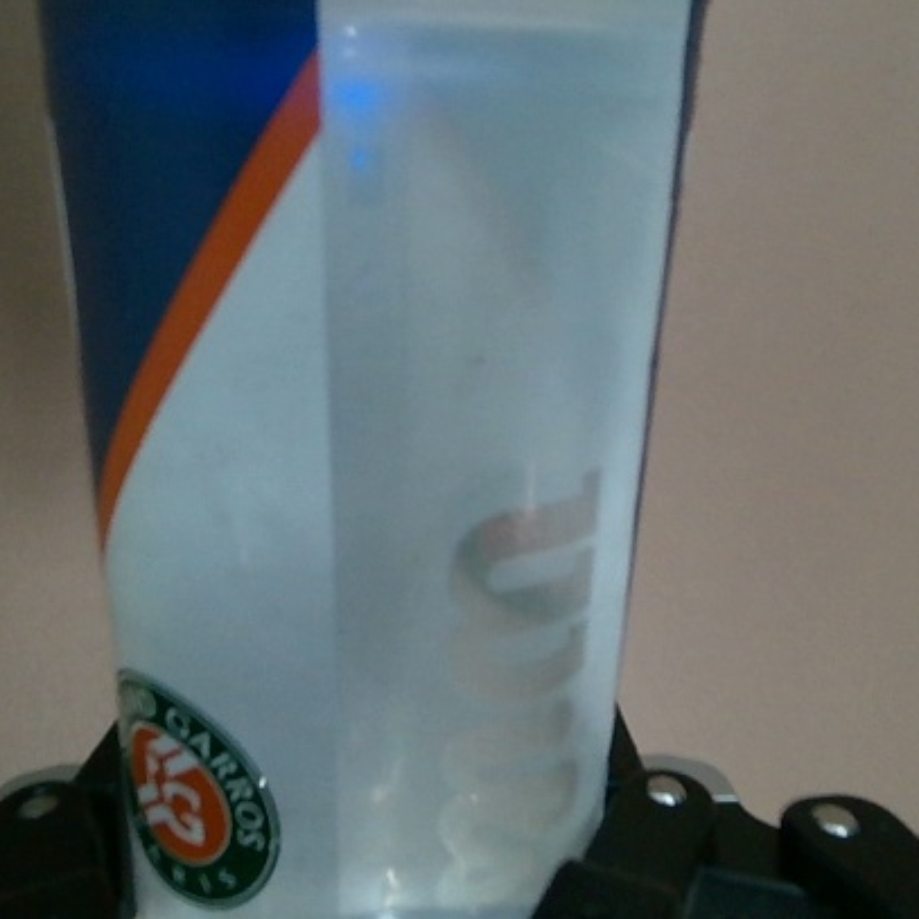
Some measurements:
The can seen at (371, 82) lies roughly 0.122 m from the fingertips.
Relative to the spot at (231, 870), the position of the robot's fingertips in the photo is higher.
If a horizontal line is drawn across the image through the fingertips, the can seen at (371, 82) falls above it.
